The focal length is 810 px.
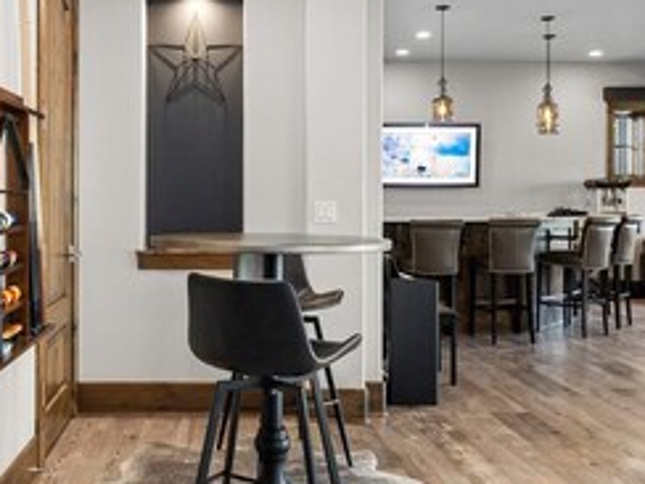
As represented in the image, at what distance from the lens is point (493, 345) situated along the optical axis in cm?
705

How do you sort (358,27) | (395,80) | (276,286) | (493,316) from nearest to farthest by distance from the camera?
(276,286) → (358,27) → (493,316) → (395,80)

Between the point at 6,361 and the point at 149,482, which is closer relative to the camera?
the point at 6,361

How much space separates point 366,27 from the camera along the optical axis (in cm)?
443

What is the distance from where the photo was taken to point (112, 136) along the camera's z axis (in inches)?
173

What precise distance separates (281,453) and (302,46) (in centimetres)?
240

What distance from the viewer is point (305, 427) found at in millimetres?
2270

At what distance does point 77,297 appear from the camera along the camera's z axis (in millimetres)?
4383

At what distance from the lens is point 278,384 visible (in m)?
2.53

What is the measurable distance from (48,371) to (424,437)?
6.19 ft

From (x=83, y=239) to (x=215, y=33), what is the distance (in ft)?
4.60

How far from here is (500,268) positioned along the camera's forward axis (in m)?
7.04

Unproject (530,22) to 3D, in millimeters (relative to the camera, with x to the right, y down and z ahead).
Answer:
(2022, -2194, 8243)

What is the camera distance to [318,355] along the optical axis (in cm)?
245

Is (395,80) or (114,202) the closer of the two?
(114,202)

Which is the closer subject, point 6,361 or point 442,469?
point 6,361

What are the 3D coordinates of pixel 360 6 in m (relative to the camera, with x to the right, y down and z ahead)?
(0.19, -1.28, 4.39)

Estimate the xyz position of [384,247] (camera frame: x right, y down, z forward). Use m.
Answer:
(0.22, 0.01, 3.05)

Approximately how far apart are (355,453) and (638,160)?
806 centimetres

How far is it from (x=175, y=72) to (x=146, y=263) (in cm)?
112

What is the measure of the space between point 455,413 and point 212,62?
242 cm

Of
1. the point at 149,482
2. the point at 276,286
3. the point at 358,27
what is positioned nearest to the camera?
the point at 276,286

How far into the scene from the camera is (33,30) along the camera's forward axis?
3.31 m
